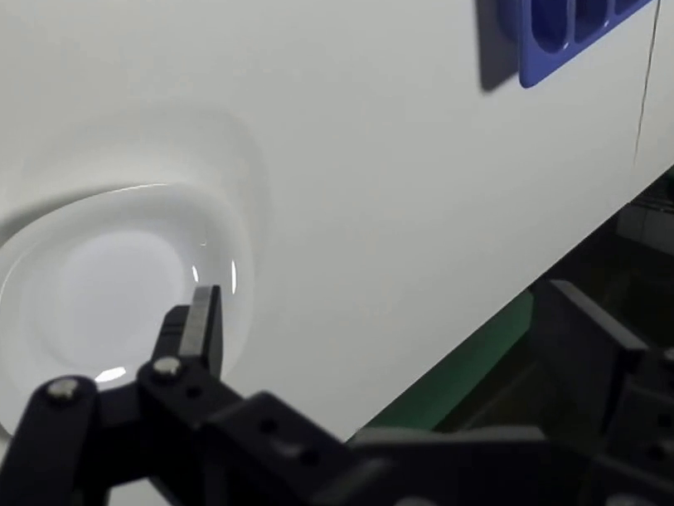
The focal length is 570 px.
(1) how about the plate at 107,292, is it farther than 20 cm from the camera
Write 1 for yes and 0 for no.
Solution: 1
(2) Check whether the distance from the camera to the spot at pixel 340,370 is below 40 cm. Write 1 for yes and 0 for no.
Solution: 0
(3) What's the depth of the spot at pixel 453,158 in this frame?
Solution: 63.2 cm
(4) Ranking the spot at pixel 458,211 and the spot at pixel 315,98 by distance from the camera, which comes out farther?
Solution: the spot at pixel 458,211
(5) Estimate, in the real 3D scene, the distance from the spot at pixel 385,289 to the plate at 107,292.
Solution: 32.7 cm
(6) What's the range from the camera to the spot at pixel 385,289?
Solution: 65.0 cm
